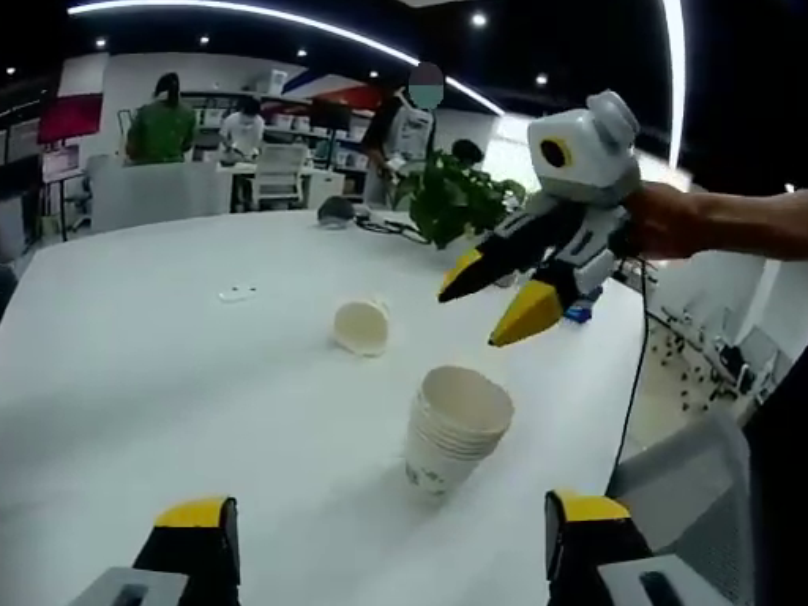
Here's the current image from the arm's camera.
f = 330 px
For the single cream-white paper cup at pixel (360,322), the width is 2.9 inches.
The estimated depth of the single cream-white paper cup at pixel (360,322) from the camera is 17.0 inches.
The distance between the camera and the round white table at pixel (160,392) comes out to 11.8 inches.
The real-world distance between the single cream-white paper cup at pixel (360,322) and the round white table at pixel (160,392) is approximately 10.3 inches.
